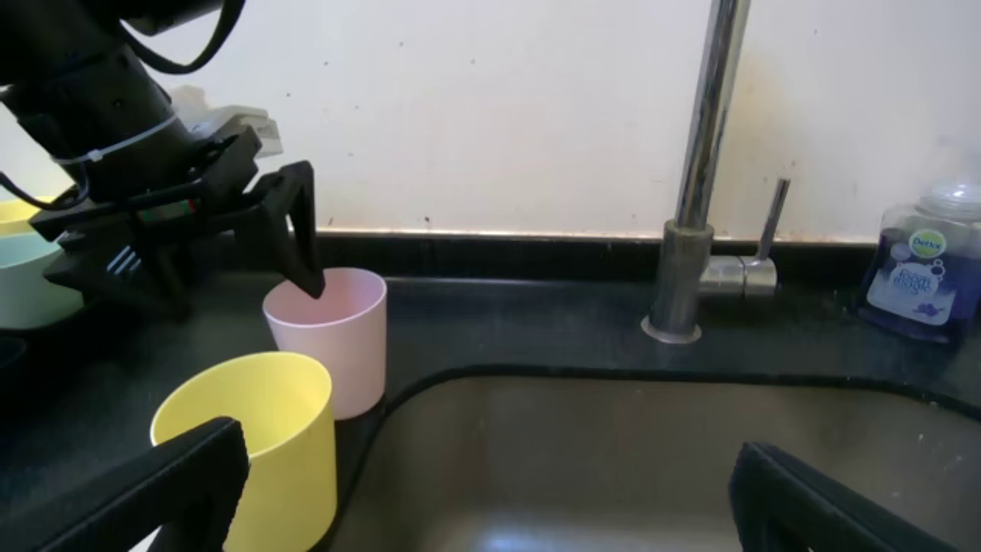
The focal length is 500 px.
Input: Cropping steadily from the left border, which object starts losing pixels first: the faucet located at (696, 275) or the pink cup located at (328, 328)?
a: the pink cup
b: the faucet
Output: a
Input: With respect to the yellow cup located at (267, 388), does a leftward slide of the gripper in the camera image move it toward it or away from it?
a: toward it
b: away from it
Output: a
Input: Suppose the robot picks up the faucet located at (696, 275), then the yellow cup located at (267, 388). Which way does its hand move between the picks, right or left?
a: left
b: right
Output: a
